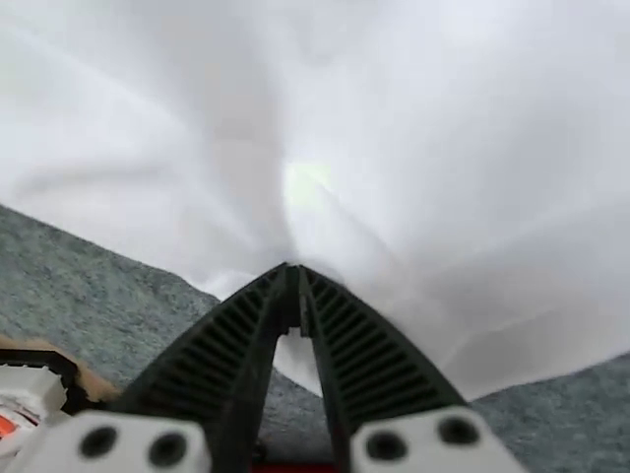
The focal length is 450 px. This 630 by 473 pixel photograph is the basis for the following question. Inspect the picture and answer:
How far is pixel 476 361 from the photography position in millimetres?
144

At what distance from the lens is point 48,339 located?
21.7cm

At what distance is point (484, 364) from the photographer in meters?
0.144

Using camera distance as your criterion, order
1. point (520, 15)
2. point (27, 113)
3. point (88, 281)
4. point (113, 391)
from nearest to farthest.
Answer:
point (520, 15), point (27, 113), point (88, 281), point (113, 391)

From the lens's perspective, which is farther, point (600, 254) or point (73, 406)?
point (73, 406)

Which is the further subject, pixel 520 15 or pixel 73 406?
pixel 73 406

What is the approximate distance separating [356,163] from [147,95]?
0.184ft

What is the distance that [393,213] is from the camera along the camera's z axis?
11.7 cm

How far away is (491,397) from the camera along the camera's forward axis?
15.6 centimetres

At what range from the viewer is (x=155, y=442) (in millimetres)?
73

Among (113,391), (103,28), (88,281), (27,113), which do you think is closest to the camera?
(103,28)

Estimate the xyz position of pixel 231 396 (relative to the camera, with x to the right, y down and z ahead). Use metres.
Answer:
(-0.015, 0.032, 0.087)

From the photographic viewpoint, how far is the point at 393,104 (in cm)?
9.9

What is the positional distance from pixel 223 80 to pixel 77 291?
0.123 m

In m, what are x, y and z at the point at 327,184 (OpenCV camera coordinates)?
(0.005, -0.012, 0.117)

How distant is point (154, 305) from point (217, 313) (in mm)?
77

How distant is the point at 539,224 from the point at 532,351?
4.9 cm

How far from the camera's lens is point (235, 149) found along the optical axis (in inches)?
4.63

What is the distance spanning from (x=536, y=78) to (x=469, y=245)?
45 mm

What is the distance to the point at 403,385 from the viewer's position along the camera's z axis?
8.8cm

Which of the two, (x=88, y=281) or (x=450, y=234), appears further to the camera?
(x=88, y=281)

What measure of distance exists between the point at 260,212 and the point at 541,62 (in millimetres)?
77

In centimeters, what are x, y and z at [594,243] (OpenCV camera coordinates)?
(6.8, 0.3, 10.7)
